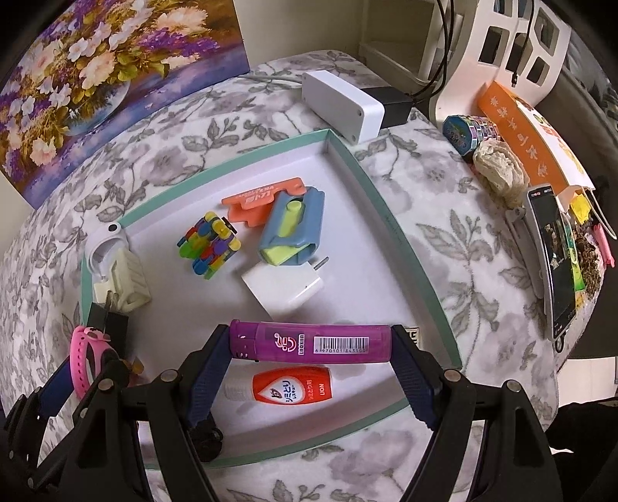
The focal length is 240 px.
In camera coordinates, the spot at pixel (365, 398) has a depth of 152 mm.
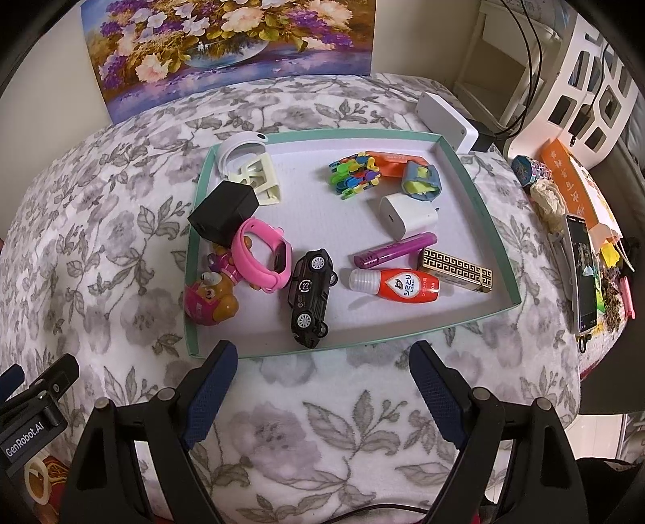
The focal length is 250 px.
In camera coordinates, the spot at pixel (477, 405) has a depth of 62 mm.
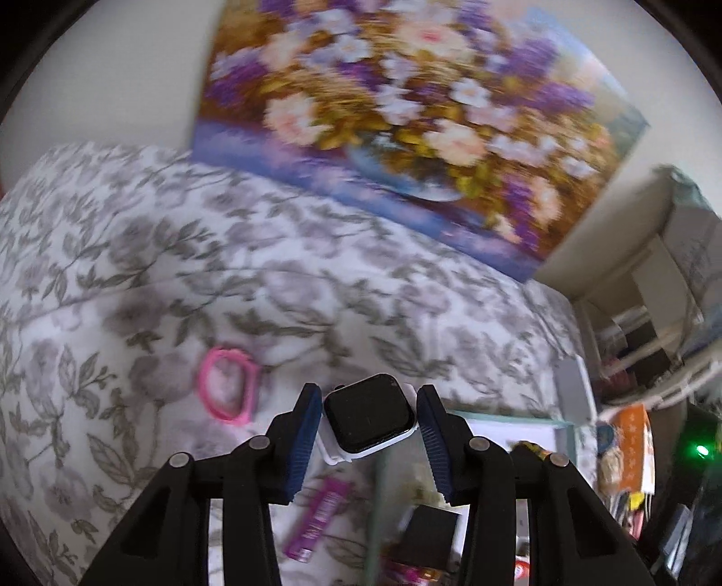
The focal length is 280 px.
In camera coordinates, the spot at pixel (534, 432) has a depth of 292 mm.
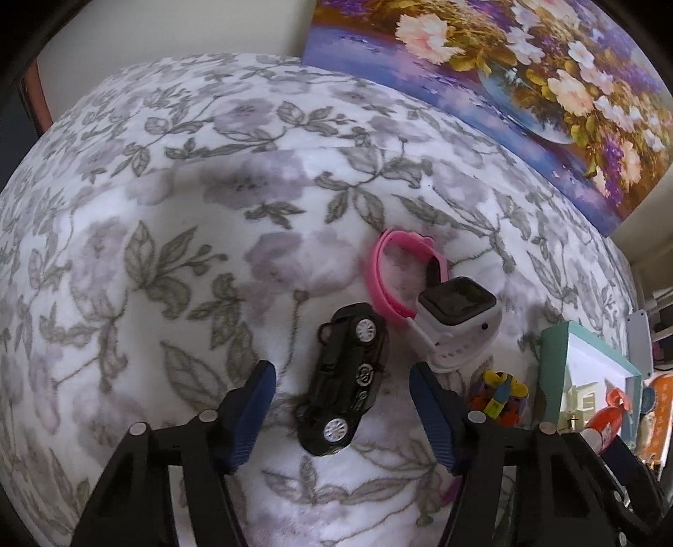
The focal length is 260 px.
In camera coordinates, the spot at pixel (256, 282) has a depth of 142 mm.
